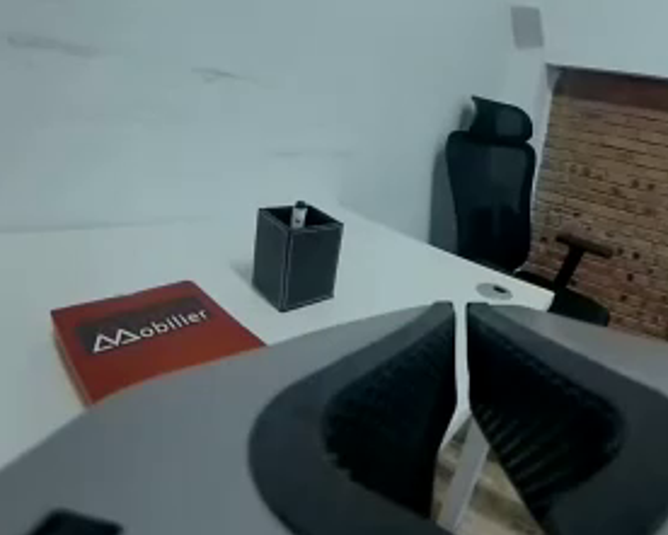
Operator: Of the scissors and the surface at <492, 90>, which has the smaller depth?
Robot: No scissors visible
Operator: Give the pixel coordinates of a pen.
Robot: <301, 214>
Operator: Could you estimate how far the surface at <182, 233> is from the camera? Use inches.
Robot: About 26.6 in
